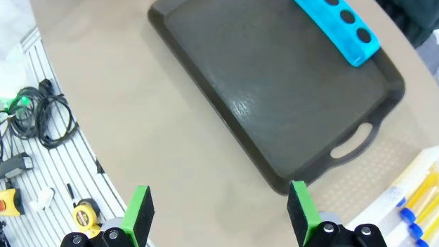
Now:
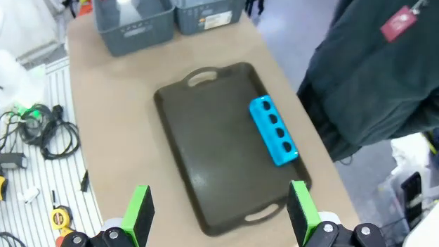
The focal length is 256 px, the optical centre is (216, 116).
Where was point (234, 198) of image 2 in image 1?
[307, 129]
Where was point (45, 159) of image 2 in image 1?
[48, 149]
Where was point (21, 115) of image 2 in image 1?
[8, 110]
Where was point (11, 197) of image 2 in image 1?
[29, 207]
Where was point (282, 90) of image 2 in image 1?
out of view
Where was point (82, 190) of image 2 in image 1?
[100, 172]
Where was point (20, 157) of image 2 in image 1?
[22, 158]
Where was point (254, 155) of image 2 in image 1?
[317, 58]
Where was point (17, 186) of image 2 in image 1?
[30, 192]
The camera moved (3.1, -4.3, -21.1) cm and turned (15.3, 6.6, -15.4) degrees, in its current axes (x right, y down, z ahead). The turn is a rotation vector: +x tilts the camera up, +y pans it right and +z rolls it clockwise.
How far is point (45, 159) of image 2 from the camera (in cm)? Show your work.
Match in image 1: (48, 149)
Lens distortion: too large to triangulate
Estimated depth ≈ 70.4 cm
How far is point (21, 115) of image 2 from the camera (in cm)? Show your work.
Match in image 1: (8, 110)
Lens distortion: too large to triangulate
Estimated depth ≈ 70.0 cm
